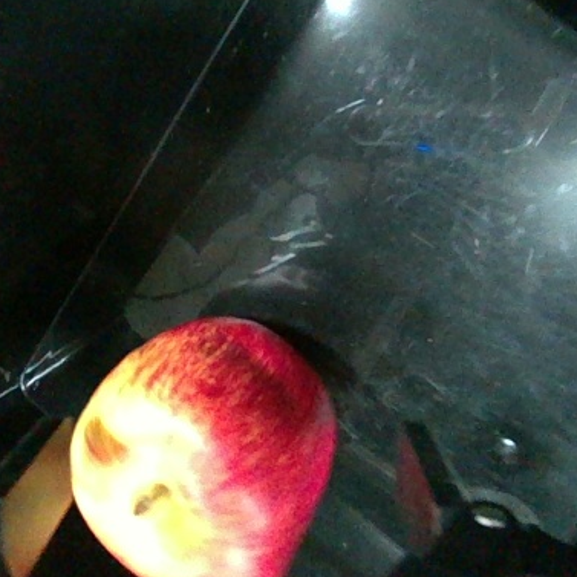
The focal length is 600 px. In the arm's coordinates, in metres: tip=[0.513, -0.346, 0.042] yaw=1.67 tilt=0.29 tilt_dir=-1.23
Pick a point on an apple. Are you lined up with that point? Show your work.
Apple: pixel (205, 456)
Spot straight below the gripper: (234, 457)
Error right in the image ≈ 0.004 m
Error up in the image ≈ 0.016 m
Image right, in the arm's axes = (cos(yaw), sin(yaw)) = (cos(1.67), sin(1.67)) = (-0.099, 0.995)
Image up, in the arm's axes = (-sin(yaw), cos(yaw)) = (-0.995, -0.099)
Move = error right * image right + error up * image up = 0.004 * (-0.099, 0.995) + 0.016 * (-0.995, -0.099) = (-0.016, 0.002) m
Target = tip + move = (0.513, -0.346) + (-0.016, 0.002) = (0.497, -0.344) m
Distance to move = sqrt((-0.016)^2 + 0.002^2) = 0.016 m
Lined up (within 0.02 m)? 0.016 < 0.02, so yes
